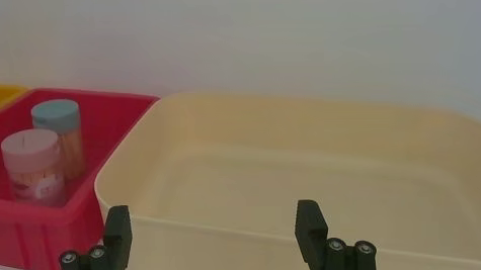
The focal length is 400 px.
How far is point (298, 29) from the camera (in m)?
0.483
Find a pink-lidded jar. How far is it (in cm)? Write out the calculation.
Location: (30, 151)
Opposite edges: (9, 171), (61, 165)
Span in pixels = √((61 - 9)² + (171 - 165)²) = 52 px
Actual span ≈ 4.5 cm
Depth = focal length × actual span / span in pixels = 400 × 4.5 / 52 = 34.6 cm
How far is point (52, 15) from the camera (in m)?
0.546
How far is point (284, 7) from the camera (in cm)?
47.6
